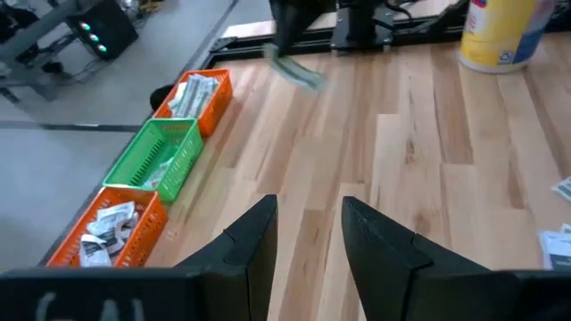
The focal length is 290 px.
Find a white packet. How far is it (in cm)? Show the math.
Pixel: (94, 255)
Edges: (79, 251), (106, 251)
Apparent size = 106 − 79 = 27 px
Physical size ≈ 3.5 cm
Depth = focal length × physical size / apparent size = 290 × 3.5 / 27 = 37.6 cm
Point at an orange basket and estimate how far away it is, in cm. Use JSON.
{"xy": [111, 196], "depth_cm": 45.7}
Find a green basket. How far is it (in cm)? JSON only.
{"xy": [167, 138], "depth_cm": 55.8}
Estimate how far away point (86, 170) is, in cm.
198.9
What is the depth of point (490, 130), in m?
0.412
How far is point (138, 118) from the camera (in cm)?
224.4
